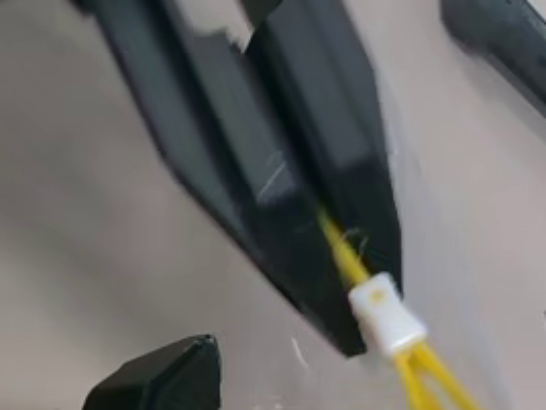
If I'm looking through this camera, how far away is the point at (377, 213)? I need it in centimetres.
about 12.6 cm
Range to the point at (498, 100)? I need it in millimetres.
about 519 mm
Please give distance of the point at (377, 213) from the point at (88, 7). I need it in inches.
about 2.2 in
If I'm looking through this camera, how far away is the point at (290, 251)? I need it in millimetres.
about 121 mm
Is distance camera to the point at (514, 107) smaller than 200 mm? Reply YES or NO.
NO
